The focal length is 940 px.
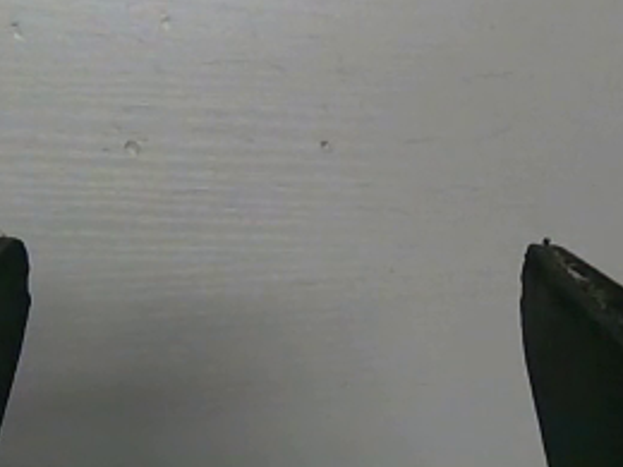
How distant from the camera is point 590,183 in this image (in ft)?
0.949

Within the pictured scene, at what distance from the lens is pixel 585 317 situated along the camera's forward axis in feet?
0.377

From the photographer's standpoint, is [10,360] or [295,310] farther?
[295,310]

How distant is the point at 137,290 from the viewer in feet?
0.836

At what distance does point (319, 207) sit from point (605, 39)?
0.335 ft

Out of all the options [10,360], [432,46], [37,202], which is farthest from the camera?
[432,46]

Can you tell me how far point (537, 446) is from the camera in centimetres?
30.0

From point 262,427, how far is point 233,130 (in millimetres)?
85

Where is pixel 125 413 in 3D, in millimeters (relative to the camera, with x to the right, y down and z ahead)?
(-50, 48, 260)

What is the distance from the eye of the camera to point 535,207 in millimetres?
285

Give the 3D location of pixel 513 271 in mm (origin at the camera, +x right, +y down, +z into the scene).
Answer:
(61, 11, 287)

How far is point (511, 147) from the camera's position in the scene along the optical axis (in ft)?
0.917

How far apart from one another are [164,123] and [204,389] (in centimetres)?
7.5

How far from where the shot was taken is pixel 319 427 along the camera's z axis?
0.910 feet

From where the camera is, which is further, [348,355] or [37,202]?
[348,355]

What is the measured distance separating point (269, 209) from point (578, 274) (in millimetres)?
144

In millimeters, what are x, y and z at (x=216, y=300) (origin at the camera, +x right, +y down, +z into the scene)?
(-26, 18, 262)

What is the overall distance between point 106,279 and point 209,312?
3.0 centimetres

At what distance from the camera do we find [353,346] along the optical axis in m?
0.276

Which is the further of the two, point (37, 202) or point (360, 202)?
point (360, 202)

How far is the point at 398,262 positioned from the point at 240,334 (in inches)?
1.97

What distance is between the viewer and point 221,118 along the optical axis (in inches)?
9.97

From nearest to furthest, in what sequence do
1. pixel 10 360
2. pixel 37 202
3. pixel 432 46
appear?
pixel 10 360 < pixel 37 202 < pixel 432 46
